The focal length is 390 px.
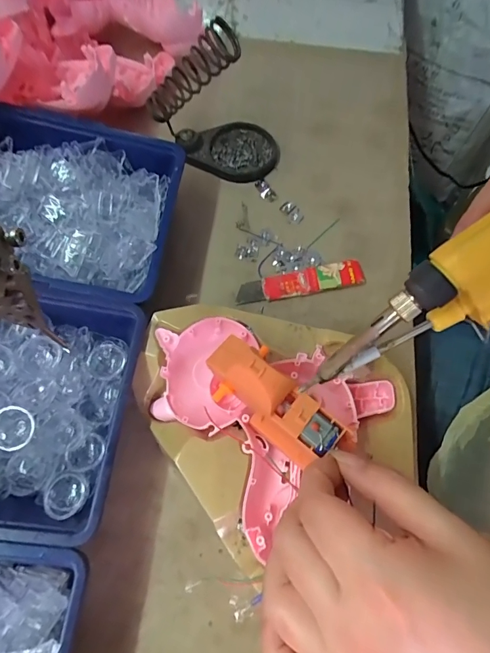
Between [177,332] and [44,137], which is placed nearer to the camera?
[177,332]

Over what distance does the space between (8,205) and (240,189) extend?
190 millimetres

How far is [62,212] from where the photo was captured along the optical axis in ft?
0.95

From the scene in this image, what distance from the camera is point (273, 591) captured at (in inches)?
6.51

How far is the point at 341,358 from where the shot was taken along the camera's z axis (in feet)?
0.59

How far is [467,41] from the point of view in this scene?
0.61 metres

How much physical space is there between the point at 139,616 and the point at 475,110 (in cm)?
86.7

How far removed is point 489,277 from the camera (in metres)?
0.15

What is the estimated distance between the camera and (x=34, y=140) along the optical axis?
1.001 ft

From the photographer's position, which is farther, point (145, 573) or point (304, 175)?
point (304, 175)

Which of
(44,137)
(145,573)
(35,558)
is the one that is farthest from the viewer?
(44,137)

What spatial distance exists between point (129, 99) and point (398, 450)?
1.219ft

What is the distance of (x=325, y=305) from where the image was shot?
0.33 meters

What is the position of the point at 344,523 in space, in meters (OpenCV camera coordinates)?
(0.039, 0.077, 0.153)

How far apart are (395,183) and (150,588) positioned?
0.38 meters

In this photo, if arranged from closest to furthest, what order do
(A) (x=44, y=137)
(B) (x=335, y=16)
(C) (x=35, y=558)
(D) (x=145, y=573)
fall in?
(C) (x=35, y=558), (D) (x=145, y=573), (A) (x=44, y=137), (B) (x=335, y=16)

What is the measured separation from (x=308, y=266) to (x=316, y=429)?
172 mm

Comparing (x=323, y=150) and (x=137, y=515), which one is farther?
(x=323, y=150)

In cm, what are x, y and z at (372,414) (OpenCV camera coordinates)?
(8.5, 5.9, 26.2)

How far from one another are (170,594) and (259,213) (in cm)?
29.9

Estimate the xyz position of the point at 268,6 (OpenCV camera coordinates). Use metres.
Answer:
(0.029, -0.388, 0.478)

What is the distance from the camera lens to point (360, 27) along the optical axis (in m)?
0.46

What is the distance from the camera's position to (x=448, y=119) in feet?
2.38
